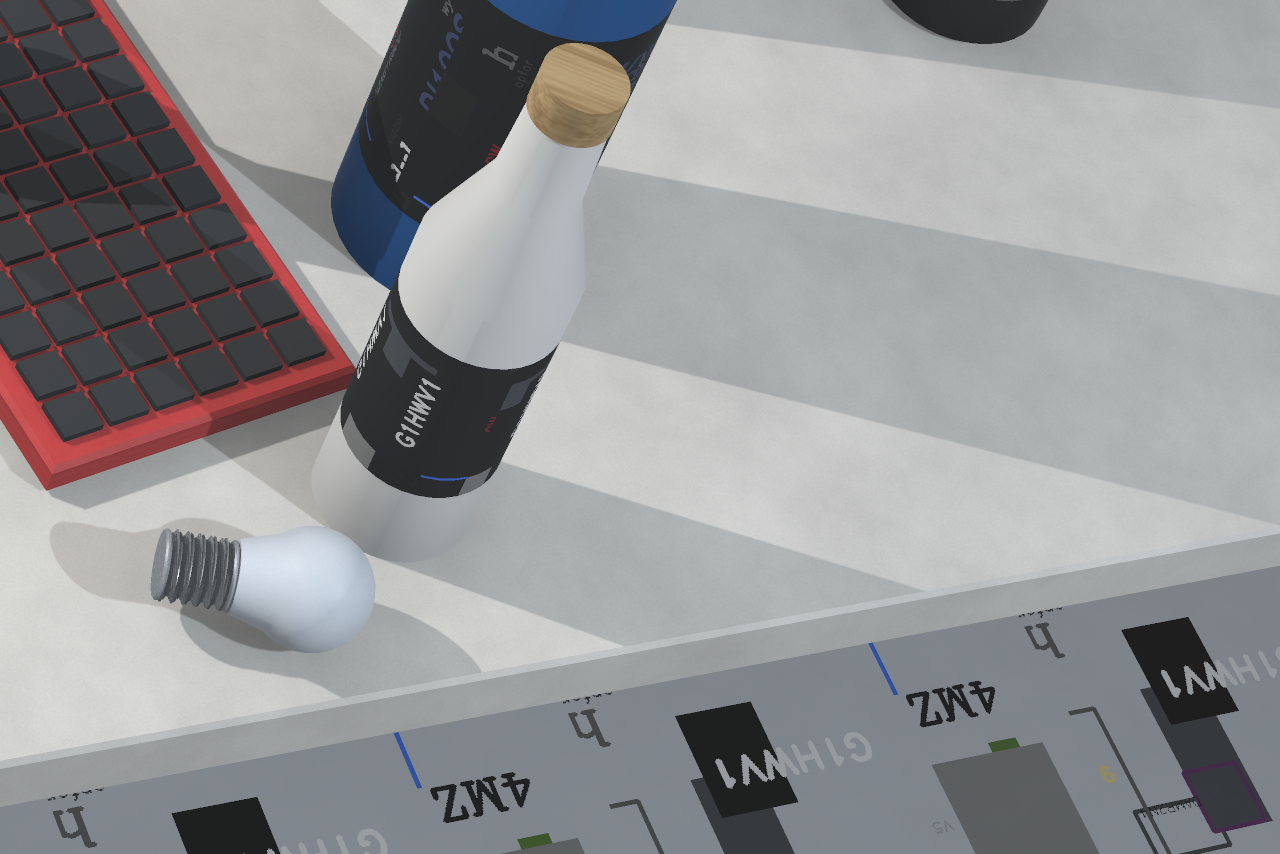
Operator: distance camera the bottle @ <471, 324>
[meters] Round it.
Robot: 1.4 meters
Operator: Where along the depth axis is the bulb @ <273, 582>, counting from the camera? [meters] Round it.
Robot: 1.5 meters
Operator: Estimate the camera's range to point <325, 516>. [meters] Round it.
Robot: 1.5 meters
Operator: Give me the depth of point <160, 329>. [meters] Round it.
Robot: 1.5 meters
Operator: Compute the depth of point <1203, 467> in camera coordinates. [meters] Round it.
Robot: 1.7 meters
